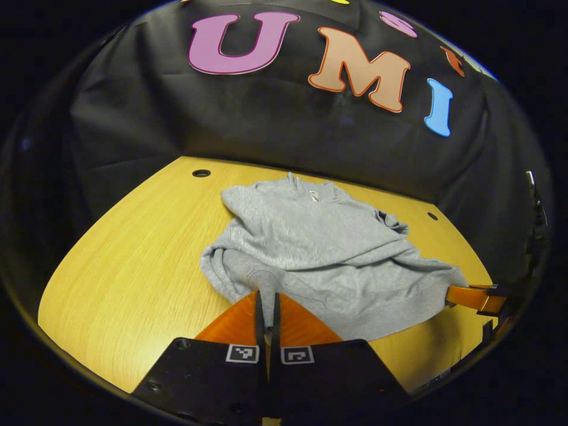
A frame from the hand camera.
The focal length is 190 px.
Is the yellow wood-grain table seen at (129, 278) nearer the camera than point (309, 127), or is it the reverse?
the yellow wood-grain table seen at (129, 278)
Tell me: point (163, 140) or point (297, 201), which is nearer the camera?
point (297, 201)
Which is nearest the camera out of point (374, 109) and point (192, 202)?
point (192, 202)
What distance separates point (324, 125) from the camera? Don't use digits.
four hundred eighty-eight millimetres
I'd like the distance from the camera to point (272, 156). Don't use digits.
five hundred fifty-seven millimetres
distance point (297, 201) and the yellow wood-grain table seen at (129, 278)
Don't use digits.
three hundred forty-nine millimetres
